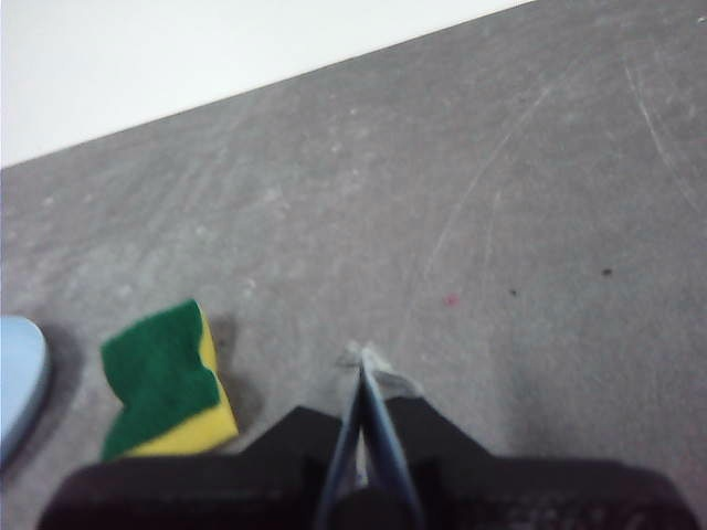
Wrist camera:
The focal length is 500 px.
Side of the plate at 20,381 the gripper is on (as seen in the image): right
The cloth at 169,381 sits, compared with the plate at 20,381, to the right in the photo.
